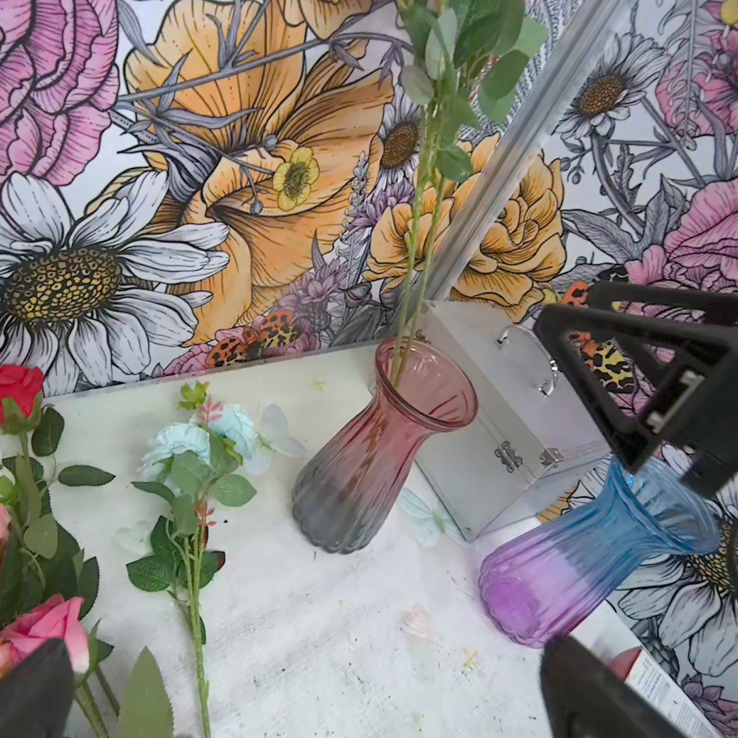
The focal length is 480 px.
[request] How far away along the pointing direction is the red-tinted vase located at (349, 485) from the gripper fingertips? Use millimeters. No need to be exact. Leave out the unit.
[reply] 318
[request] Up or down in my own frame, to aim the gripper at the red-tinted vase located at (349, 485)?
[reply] down
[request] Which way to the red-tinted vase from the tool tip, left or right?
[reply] right
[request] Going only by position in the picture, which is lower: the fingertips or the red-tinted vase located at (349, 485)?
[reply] the fingertips
